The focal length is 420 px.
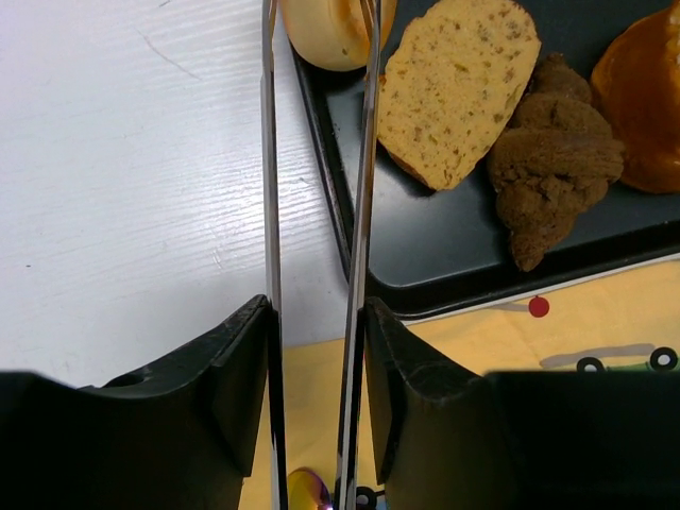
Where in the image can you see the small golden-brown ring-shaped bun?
[329, 27]

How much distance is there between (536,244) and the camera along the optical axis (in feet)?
0.78

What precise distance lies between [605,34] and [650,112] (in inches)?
2.99

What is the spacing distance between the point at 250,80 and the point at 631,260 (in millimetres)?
258

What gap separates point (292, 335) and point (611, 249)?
0.680 feet

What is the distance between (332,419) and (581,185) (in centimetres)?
19.7

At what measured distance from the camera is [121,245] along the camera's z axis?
247 millimetres

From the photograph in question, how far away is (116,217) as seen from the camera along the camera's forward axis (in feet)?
0.81

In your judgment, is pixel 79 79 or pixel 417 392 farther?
pixel 79 79

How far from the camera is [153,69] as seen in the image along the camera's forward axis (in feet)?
0.80

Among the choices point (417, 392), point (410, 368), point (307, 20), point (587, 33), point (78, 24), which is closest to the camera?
point (417, 392)

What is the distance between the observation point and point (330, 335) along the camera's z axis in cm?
25.8

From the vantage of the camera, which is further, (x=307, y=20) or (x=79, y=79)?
(x=79, y=79)

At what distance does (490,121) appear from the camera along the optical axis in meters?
0.23

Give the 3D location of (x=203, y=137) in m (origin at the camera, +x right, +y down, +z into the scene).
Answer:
(-0.076, -0.072, 0.247)

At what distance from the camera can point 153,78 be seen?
24.4 cm

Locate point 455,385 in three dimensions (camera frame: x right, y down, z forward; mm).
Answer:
(22, 22, 73)

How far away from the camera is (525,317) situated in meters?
0.27
